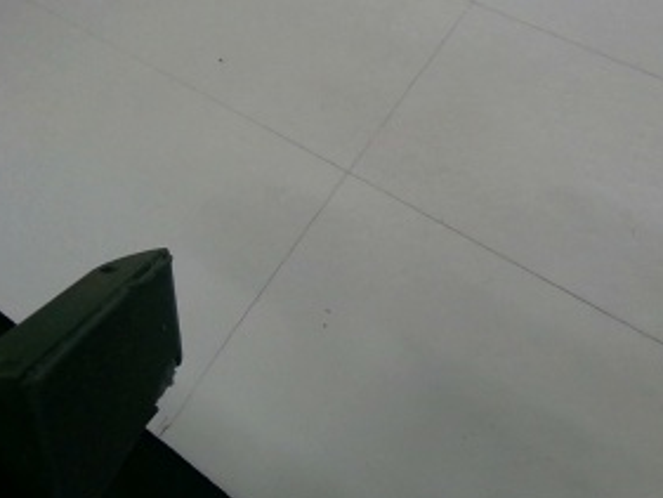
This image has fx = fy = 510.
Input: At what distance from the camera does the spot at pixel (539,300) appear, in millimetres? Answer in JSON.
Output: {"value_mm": 161}
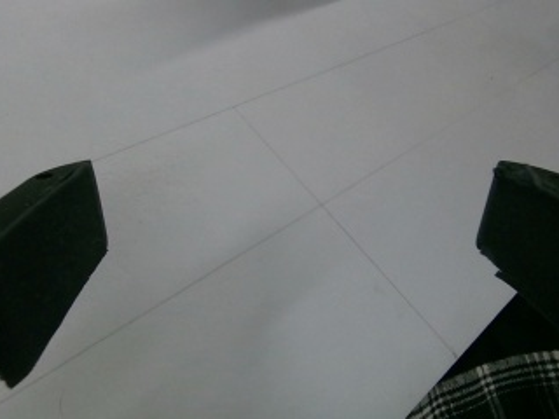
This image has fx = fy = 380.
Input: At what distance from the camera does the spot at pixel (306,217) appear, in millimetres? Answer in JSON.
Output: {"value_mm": 220}
